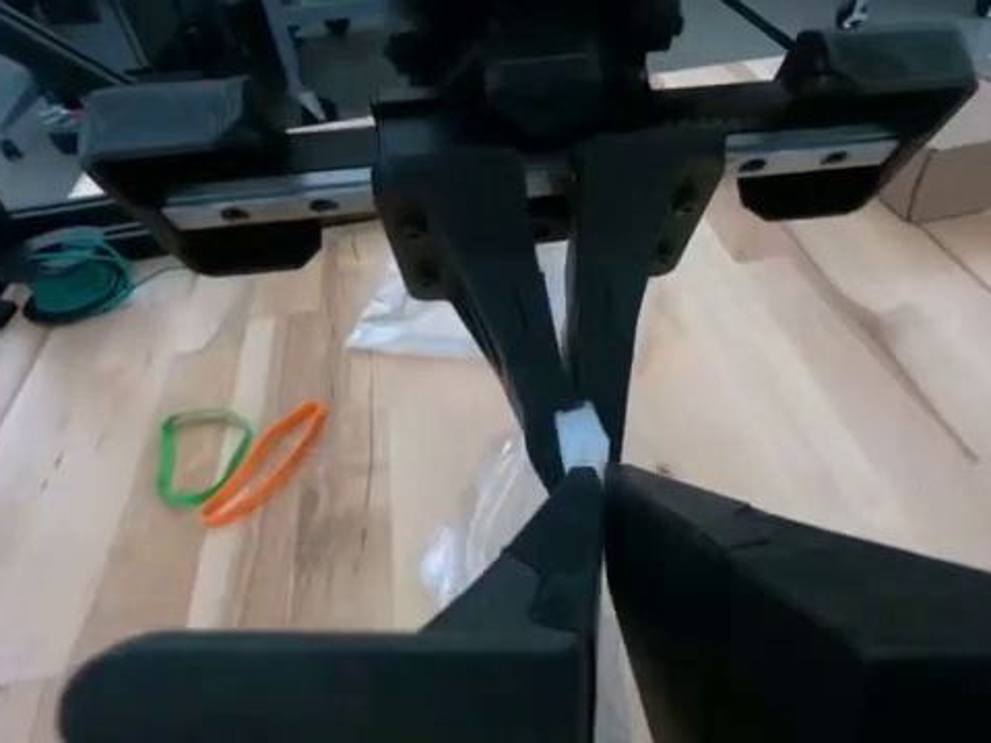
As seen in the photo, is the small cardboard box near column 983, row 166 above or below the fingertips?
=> Above.
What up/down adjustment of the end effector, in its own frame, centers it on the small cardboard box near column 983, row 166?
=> Up by 3.2 cm.
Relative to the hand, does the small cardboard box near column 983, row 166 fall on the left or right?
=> Right.
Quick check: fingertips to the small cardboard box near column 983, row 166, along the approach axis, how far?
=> 34.7 cm.
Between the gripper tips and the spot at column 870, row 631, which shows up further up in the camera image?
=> The gripper tips.
